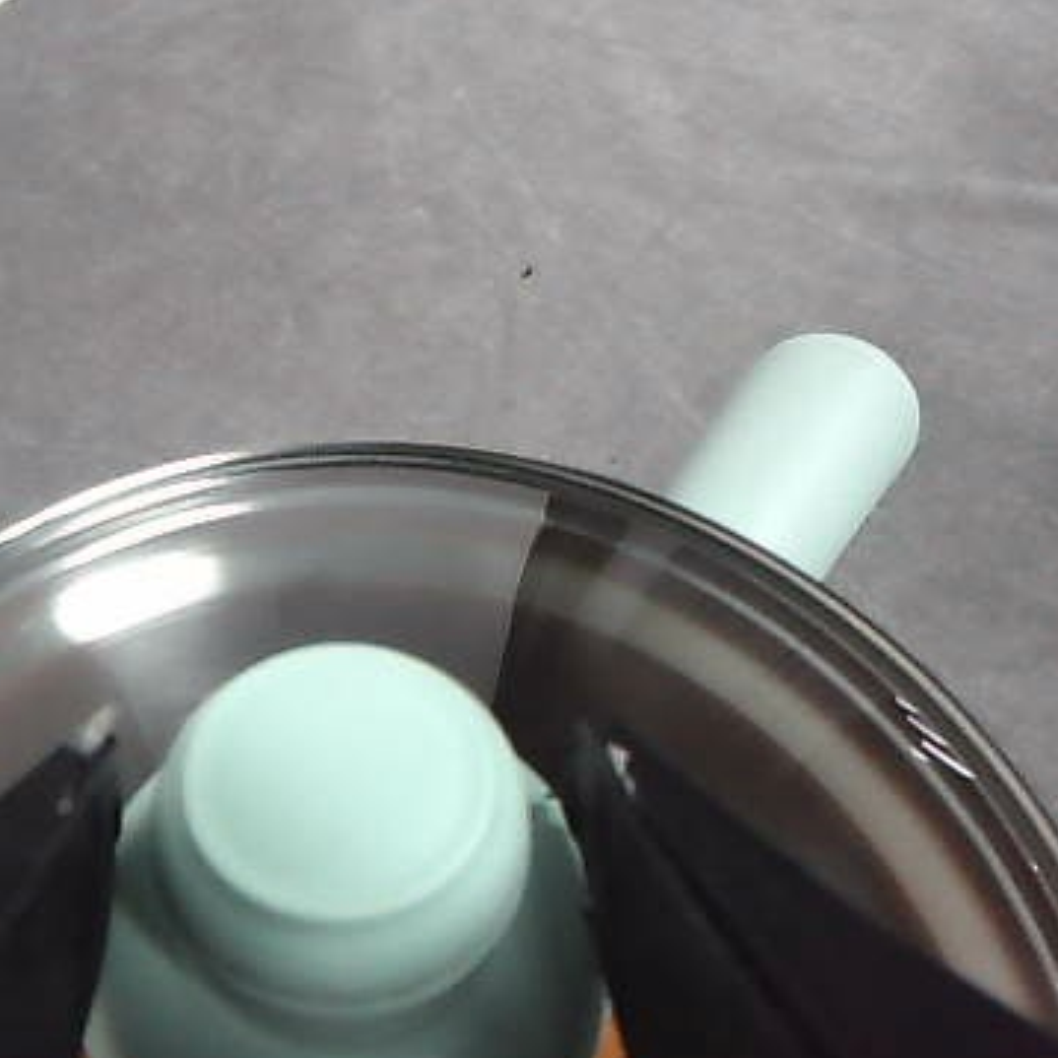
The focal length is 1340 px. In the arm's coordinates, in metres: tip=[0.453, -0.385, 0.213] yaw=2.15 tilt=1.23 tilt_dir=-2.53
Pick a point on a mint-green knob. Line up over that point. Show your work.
Mint-green knob: at (344, 867)
Where the gripper would land: (361, 764)
Gap right in the picture ≈ -0.001 m
Gap up in the picture ≈ -0.017 m
Picture right, in the arm's axes = (cos(yaw), sin(yaw)) = (cos(2.15), sin(2.15)) = (-0.547, 0.837)
Picture up, in the arm's axes = (-sin(yaw), cos(yaw)) = (-0.837, -0.547)
Move = gap right × picture right + gap up × picture up = -0.001 × (-0.547, 0.837) + (-0.017) × (-0.837, -0.547) = (0.015, 0.008) m
Goal = tip + move = (0.453, -0.385) + (0.015, 0.008) = (0.468, -0.377) m
Length of the move = √(0.015² + 0.008²) = 0.017 m
Lined up already (within 0.02 m)? 0.017 < 0.02, so yes
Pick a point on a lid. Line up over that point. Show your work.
Lid: at (359, 622)
Where the gripper would land: (361, 764)
Gap right in the picture ≈ -0.004 m
Gap up in the picture ≈ 0.056 m
Picture right, in the arm's axes = (cos(yaw), sin(yaw)) = (cos(2.15), sin(2.15)) = (-0.547, 0.837)
Picture up, in the arm's axes = (-sin(yaw), cos(yaw)) = (-0.837, -0.547)
Move = gap right × picture right + gap up × picture up = -0.004 × (-0.547, 0.837) + 0.056 × (-0.837, -0.547) = (-0.045, -0.034) m
Goal = tip + move = (0.453, -0.385) + (-0.045, -0.034) = (0.408, -0.419) m
Length of the move = √((-0.045)² + (-0.034)²) = 0.056 m
Lined up already (within 0.02 m)? 0.056 ≥ 0.02, so no
